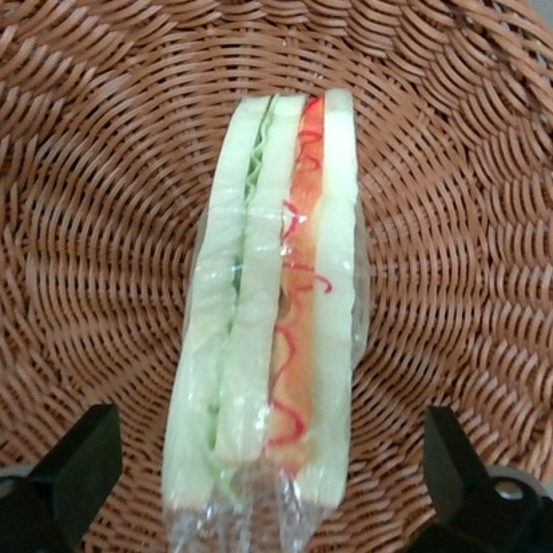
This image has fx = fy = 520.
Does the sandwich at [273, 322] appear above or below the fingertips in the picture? Above
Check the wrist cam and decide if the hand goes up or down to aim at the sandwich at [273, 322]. Up
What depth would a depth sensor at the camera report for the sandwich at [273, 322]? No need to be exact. 146 millimetres
